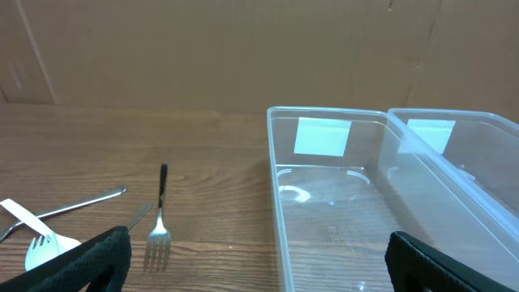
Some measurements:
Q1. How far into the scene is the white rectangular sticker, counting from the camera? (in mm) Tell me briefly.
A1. Maybe 409 mm.

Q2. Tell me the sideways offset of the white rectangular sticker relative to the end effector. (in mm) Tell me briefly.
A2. 96 mm to the right, more or less.

